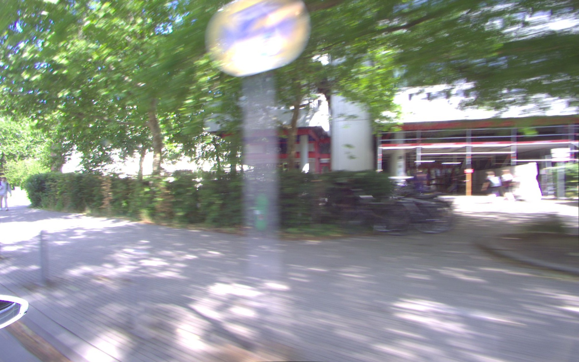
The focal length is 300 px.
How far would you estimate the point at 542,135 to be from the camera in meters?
26.3

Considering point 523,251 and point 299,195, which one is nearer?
point 523,251

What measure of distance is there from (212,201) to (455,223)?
705cm

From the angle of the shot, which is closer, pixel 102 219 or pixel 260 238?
pixel 260 238

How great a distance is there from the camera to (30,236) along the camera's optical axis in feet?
26.8

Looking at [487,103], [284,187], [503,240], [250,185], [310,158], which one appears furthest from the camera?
[310,158]

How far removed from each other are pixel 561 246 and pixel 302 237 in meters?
5.02

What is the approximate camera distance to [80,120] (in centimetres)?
1486

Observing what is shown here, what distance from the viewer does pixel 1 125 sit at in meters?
51.0

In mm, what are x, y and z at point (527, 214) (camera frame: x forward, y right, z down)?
(11460, 9201, 1041)

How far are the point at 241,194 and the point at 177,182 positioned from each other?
366 centimetres

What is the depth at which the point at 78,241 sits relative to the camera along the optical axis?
738 cm

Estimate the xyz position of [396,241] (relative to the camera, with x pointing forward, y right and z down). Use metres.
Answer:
(6.89, 2.48, 1.24)

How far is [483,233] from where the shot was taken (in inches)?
308

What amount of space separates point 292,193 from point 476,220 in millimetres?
6809

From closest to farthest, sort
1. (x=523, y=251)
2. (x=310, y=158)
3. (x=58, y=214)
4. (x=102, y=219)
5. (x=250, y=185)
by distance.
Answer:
(x=523, y=251), (x=250, y=185), (x=102, y=219), (x=58, y=214), (x=310, y=158)

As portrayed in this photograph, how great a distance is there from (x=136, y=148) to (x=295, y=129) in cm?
1333

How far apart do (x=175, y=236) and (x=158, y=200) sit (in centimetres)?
368

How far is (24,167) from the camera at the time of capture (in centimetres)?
4568

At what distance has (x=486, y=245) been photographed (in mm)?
5932

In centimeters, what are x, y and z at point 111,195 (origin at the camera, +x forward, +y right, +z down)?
(1324, -799, 38)

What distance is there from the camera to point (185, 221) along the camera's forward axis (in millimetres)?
10341

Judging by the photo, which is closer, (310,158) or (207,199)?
(207,199)
